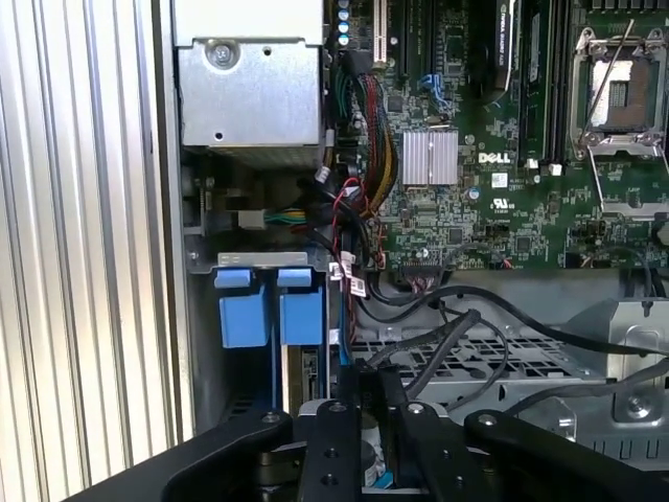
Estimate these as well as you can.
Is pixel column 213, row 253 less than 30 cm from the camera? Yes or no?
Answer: Yes.
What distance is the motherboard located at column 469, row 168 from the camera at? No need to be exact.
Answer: About 34 cm.
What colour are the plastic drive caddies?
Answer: Blue
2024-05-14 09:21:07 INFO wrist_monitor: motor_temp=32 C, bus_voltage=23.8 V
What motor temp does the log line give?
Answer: The logged motor temperature is 32 C.
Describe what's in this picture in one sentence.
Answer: A top-down view into an open Dell desktop computer, with a green circuit board, bundled cables, a metal power supply box and blue drive caddies, and a black gripper at the bottom edge.
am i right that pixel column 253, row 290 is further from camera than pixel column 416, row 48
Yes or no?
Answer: No.
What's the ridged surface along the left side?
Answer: A corrugated, metallic-looking panel
